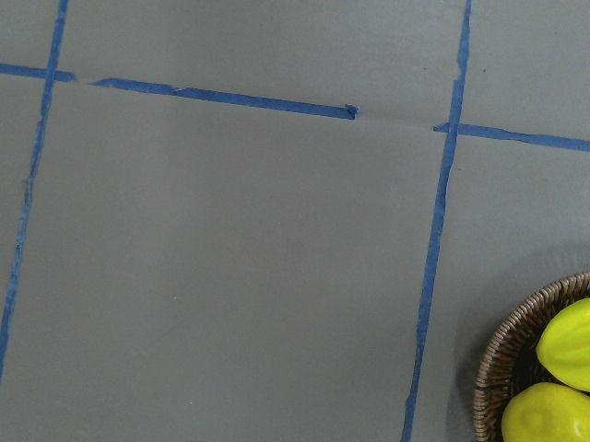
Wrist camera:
depth reading for pixel 410,245:
396 mm
estimated depth of pixel 542,360:
341 mm
pixel 310,327 z distance from camera:
400 mm
estimated depth of pixel 372,60:
404 mm
pixel 206,311 camera depth:
407 mm
real distance pixel 542,360 to pixel 310,327:
194 mm
